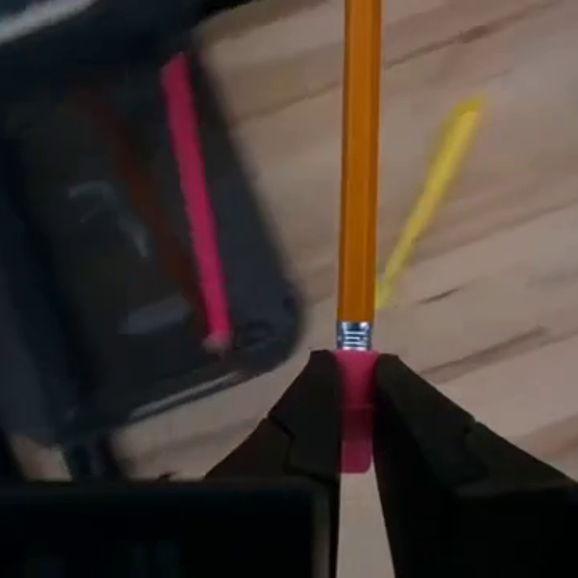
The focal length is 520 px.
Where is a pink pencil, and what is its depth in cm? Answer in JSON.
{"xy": [191, 193], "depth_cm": 29.9}
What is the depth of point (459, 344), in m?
0.302
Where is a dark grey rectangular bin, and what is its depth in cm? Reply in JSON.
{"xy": [85, 241], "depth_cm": 30.0}
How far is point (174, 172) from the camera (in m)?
0.299
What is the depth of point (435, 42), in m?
0.307
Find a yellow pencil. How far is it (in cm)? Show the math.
Pixel: (432, 185)
Endpoints: (382, 307), (474, 100)
Size in pixels = √((474 − 382)² + (307 − 100)²) = 227 px
True size ≈ 13.2 cm
Distance from the camera = focal length × true size / size in pixels = 520 × 13.2 / 227 = 30.2 cm
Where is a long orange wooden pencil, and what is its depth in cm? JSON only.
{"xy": [357, 161], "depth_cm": 10.3}
